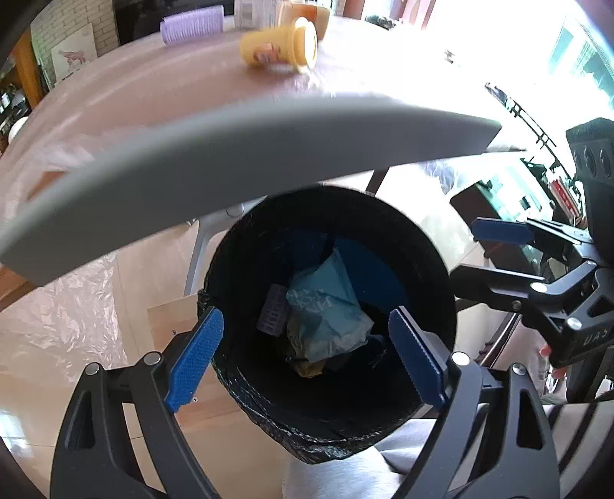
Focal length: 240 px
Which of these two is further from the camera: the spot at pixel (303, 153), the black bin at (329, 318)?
Looks like the black bin at (329, 318).
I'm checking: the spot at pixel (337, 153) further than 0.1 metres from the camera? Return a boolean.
False
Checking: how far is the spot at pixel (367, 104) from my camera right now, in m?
I'd estimate 0.068 metres.
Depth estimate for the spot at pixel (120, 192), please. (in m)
I'd estimate 0.050 metres.
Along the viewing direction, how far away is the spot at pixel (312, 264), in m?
Around 0.282 metres.
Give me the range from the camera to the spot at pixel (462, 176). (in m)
The spot at pixel (462, 176) sits about 0.345 metres away.
